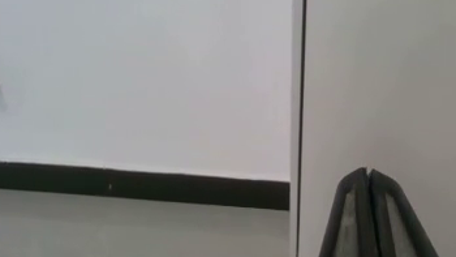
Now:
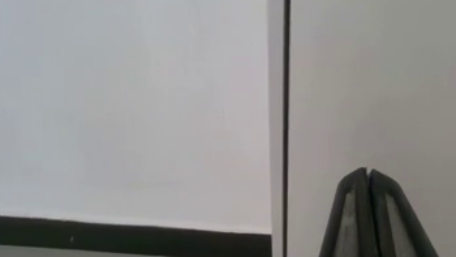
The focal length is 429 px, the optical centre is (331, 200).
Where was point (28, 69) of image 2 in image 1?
[85, 31]
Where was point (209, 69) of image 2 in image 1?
[235, 30]
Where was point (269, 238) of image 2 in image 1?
[286, 186]
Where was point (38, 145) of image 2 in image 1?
[88, 99]
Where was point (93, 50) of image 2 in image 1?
[140, 13]
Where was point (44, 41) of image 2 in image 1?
[101, 6]
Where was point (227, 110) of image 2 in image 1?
[249, 65]
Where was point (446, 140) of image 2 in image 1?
[421, 49]
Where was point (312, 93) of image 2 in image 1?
[328, 12]
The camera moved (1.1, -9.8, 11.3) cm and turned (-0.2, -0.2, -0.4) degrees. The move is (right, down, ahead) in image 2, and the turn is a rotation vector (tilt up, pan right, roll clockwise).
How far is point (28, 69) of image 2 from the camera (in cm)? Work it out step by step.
In image 1: (85, 31)
Lens distortion: small
Corrected for the turn = (85, 31) rotated by (0.2, 0.2, 0.4) degrees = (88, 28)
Shift in x = 88 - 28 = 60 px
Pixels from centre = 88 - 331 = -243 px
Depth = (focal length * move right - pixels from centre * move ahead) / shift = (429 * 1.1 - (-243) * 11.3) / 60 = (471.9 - (-2745.9)) / 60 = 3217.8 / 60 = 53.6 cm
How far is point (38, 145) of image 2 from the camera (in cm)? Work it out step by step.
In image 1: (88, 99)
Lens distortion: small
Corrected for the turn = (88, 99) rotated by (0.2, 0.2, 0.4) degrees = (90, 96)
Shift in x = 90 - 38 = 52 px
Pixels from centre = 90 - 331 = -241 px
Depth = (focal length * move right - pixels from centre * move ahead) / shift = (429 * 1.1 - (-241) * 11.3) / 52 = (471.9 - (-2723.3)) / 52 = 3195.2 / 52 = 61.4 cm
